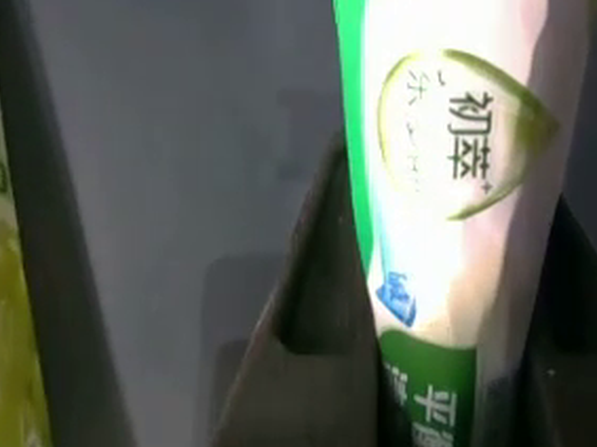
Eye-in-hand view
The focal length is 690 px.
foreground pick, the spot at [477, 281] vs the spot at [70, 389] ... the spot at [477, 281]
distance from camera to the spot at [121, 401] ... 17.4 cm
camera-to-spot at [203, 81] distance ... 17.6 cm
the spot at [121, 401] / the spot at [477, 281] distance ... 12.9 cm
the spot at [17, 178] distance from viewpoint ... 17.5 cm
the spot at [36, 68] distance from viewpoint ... 17.4 cm
